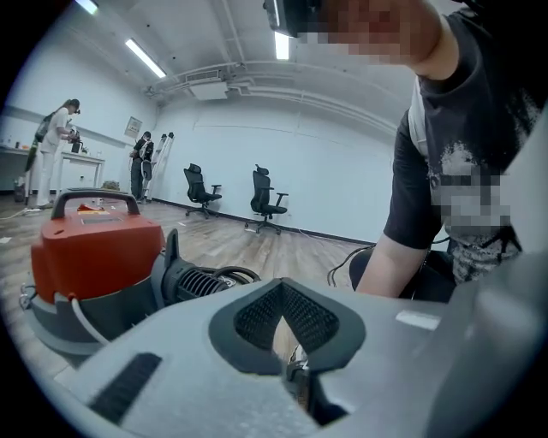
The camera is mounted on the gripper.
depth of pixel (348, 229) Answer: 2.792 meters
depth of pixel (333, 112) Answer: 2.562 meters
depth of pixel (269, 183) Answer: 2.695 meters
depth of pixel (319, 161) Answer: 2.694 meters
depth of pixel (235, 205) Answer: 2.886 meters
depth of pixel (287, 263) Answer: 1.185 meters
